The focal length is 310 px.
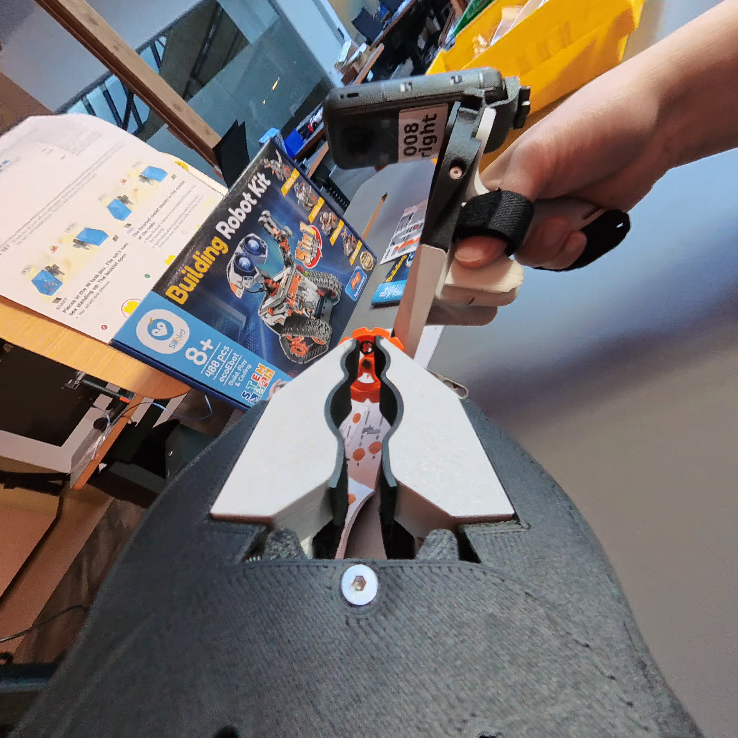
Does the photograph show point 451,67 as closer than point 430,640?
No

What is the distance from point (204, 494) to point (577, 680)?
0.071m

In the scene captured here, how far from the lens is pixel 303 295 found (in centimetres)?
42.6

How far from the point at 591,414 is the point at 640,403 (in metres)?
0.025

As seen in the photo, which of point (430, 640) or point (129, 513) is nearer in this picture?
point (430, 640)

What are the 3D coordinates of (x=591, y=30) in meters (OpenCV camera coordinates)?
(0.248, -0.378, 0.345)

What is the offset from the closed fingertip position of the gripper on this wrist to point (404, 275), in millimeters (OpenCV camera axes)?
(51, -118, 285)

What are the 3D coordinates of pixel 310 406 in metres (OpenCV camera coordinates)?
(-0.018, 0.011, 0.093)

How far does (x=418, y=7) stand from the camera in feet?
11.108

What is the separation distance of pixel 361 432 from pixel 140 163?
1.627 ft

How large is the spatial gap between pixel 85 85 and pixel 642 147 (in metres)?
4.998

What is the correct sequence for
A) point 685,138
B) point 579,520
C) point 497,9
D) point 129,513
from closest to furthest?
point 579,520 → point 685,138 → point 497,9 → point 129,513

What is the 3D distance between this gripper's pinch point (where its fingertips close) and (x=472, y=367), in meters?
0.159

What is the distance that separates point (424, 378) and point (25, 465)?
747.7cm

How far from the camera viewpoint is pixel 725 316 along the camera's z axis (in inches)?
7.03

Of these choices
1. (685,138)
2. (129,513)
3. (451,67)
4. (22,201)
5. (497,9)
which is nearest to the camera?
(685,138)

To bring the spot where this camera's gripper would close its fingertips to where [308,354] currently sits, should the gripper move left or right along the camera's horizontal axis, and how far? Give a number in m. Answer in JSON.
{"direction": "left", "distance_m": 0.084}

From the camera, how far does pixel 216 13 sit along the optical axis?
13.392 ft

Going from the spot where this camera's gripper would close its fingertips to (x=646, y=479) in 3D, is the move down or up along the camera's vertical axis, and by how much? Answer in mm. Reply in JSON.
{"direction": "down", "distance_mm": 73}

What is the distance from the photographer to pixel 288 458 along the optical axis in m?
0.077

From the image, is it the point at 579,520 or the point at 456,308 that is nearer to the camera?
the point at 579,520

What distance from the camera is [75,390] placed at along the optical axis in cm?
128.8

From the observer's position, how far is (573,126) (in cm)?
14.4

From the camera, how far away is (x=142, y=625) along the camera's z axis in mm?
47

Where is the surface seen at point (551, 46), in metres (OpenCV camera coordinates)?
(0.217, -0.384, 0.369)

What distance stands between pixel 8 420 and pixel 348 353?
1.750 m

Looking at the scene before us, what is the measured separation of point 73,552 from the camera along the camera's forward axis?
3570mm
